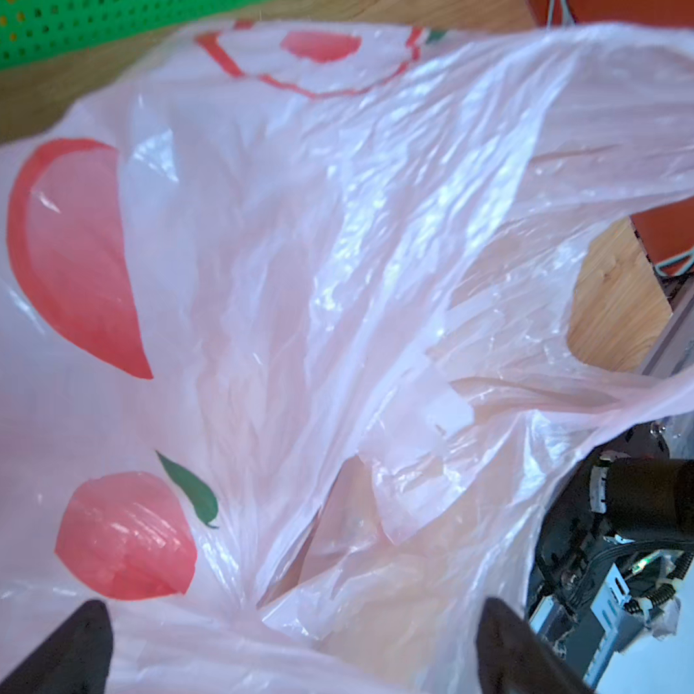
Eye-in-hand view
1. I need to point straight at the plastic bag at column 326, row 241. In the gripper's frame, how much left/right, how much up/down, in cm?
Right 1.0 centimeters, up 6.6 centimeters
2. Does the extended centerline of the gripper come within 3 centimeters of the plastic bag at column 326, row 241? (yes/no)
No
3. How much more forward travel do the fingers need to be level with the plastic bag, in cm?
5.3 centimeters
